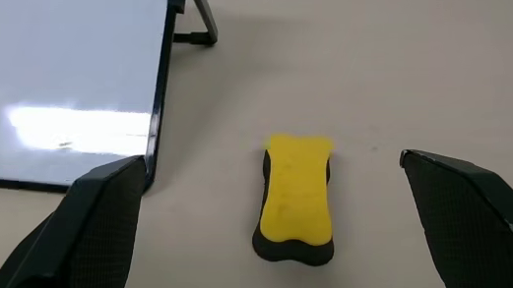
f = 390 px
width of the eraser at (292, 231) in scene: 3 cm
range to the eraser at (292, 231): 18 cm
